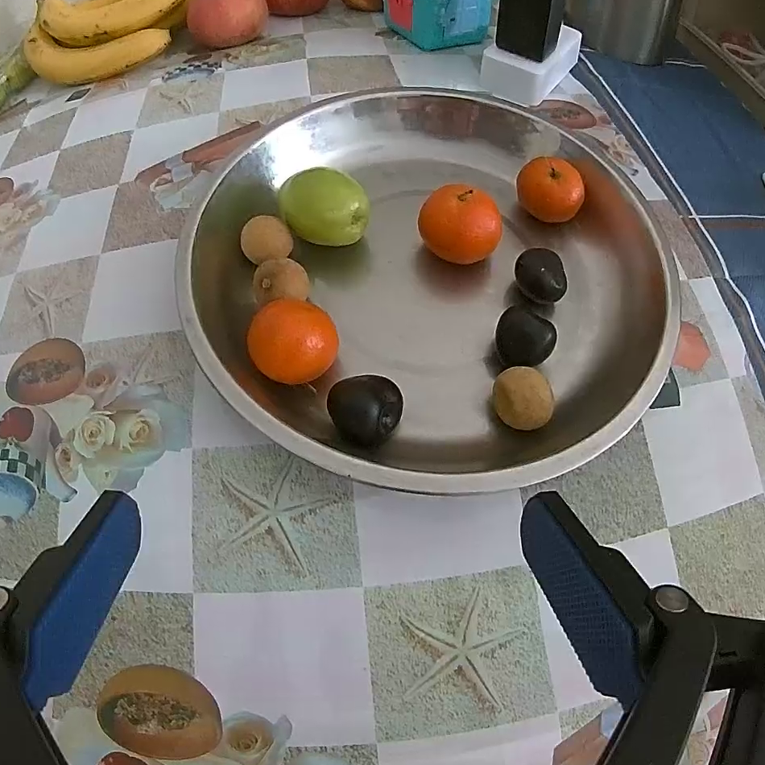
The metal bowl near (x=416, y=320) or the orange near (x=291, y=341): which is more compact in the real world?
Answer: The orange
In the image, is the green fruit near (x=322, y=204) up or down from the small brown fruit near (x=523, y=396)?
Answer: Up
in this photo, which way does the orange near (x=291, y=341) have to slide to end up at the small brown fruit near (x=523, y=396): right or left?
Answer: Right
